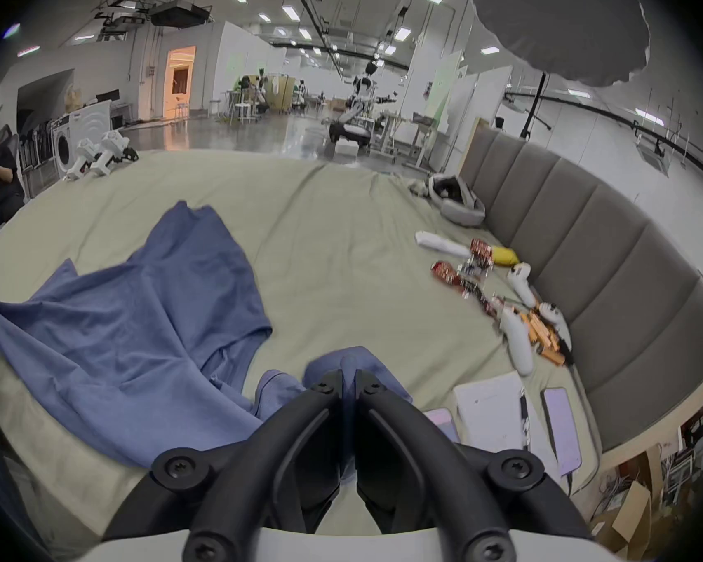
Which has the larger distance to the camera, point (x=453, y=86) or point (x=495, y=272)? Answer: point (x=453, y=86)
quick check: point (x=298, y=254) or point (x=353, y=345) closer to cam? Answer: point (x=353, y=345)
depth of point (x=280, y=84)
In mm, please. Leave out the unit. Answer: 4801
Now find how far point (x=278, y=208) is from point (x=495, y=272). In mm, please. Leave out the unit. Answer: 557
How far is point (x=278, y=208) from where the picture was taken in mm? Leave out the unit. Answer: 514
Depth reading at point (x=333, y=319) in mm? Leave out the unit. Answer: 323
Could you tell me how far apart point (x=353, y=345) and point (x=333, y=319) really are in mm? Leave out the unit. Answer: 49
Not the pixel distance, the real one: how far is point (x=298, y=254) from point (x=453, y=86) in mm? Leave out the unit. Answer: 4001
